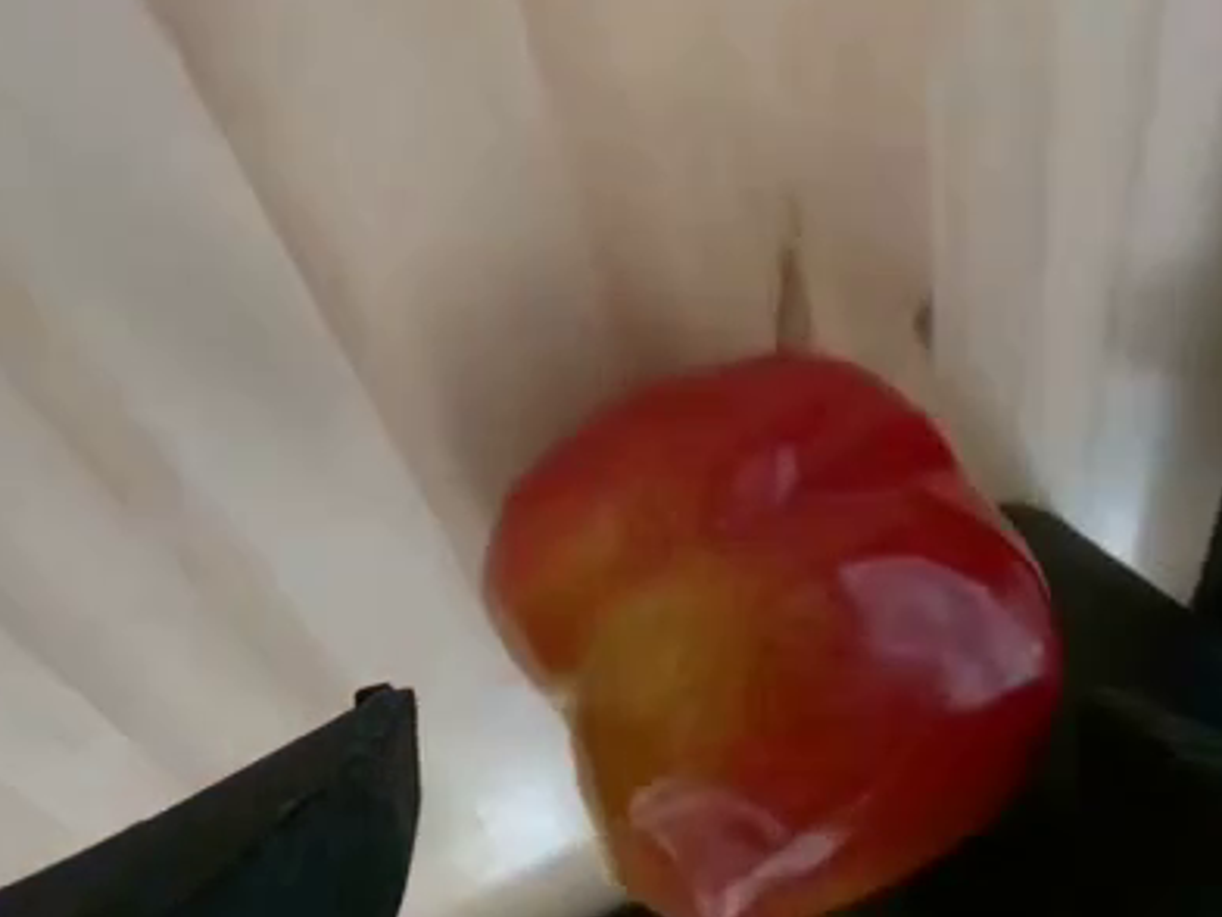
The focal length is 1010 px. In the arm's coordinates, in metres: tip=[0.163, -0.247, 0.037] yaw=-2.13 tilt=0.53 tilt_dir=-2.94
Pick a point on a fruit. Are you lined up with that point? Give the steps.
Fruit: at (771, 600)
Going straight down, the gripper lands at: (768, 725)
Offset right in the picture: about -0.001 m
Offset up in the picture: about 0.019 m
Picture right, in the arm's axes = (cos(yaw), sin(yaw)) = (cos(-2.13), sin(-2.13)) = (-0.531, -0.848)
Picture up, in the arm's axes = (-sin(yaw), cos(yaw)) = (0.848, -0.531)
Move = offset right * picture right + offset up * picture up = -0.001 * (-0.531, -0.848) + 0.019 * (0.848, -0.531) = (0.017, -0.009) m
Target = tip + move = (0.163, -0.247) + (0.017, -0.009) = (0.180, -0.256) m
Length of the move = sqrt(0.017^2 + (-0.009)^2) = 0.019 m
Lined up (within 0.02 m)? 0.019 < 0.02, so yes
